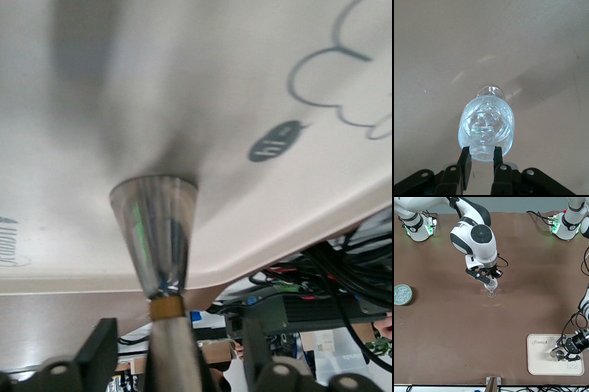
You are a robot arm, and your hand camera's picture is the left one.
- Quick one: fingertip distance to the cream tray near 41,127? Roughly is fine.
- 0.11 metres
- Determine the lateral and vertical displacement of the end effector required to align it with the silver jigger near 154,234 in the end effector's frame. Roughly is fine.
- Left 0.01 metres, up 0.06 metres
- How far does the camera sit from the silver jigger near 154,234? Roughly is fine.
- 0.15 metres
